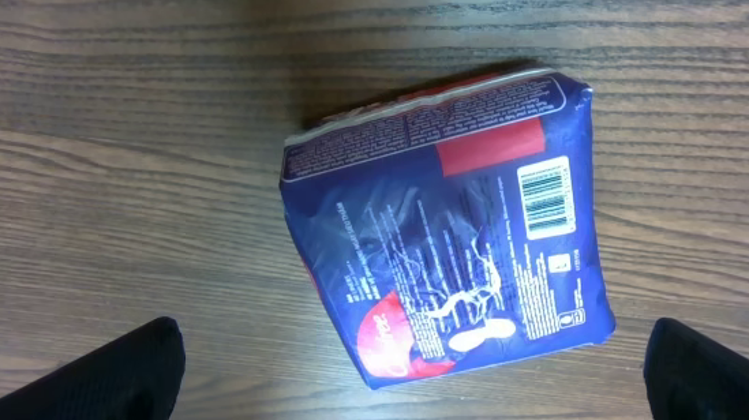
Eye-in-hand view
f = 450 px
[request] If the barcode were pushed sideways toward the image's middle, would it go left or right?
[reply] left
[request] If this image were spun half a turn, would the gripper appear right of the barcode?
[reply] yes
